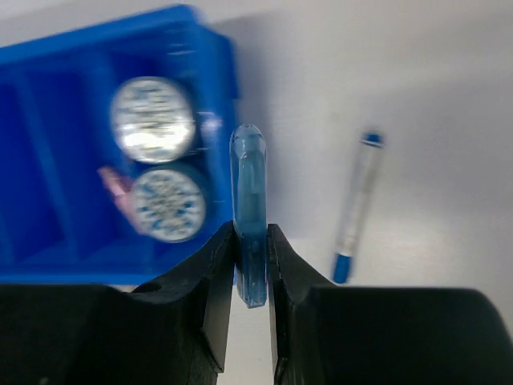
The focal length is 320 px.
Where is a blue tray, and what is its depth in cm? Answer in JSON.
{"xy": [59, 78], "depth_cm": 29.5}
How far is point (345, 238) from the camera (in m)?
0.297
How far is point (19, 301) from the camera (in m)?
0.033
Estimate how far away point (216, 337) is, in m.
0.111
